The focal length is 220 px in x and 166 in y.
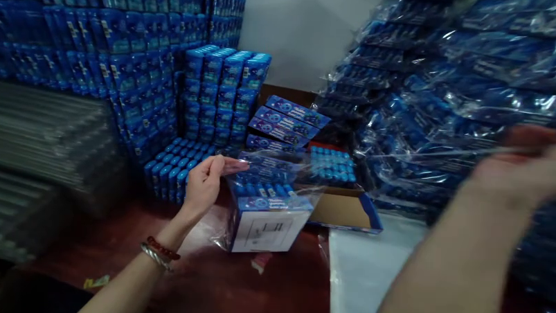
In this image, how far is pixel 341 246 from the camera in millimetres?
573

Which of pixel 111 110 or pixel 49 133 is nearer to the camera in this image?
pixel 49 133

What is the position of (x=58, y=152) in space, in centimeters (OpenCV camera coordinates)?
(-30.6, -0.1, 24.7)

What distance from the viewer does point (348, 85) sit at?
753 millimetres

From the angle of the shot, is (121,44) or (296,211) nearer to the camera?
(121,44)

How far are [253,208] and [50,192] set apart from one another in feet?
1.149

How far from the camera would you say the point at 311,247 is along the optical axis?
1.778ft

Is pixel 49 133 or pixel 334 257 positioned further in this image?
pixel 334 257

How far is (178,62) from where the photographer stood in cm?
41.0

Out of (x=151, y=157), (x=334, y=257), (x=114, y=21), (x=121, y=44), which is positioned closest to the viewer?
(x=114, y=21)

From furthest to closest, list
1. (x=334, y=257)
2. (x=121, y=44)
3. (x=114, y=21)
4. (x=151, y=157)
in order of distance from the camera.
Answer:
1. (x=334, y=257)
2. (x=151, y=157)
3. (x=121, y=44)
4. (x=114, y=21)

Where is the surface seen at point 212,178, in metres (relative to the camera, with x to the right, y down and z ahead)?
(-0.097, 0.045, 0.321)

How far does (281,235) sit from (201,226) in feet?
0.587

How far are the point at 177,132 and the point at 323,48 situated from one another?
67.9cm

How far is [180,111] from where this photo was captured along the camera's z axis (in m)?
0.500

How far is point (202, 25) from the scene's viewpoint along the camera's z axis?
44.4 centimetres

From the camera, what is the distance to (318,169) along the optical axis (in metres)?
0.666

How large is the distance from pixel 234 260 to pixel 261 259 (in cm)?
5.5

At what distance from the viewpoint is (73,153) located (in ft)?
0.895

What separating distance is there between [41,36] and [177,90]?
25.9 centimetres

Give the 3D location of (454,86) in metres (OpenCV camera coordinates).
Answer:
(0.316, -0.177, 0.475)

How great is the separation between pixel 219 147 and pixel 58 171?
1.129ft

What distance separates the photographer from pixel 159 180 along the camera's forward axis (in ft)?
1.471
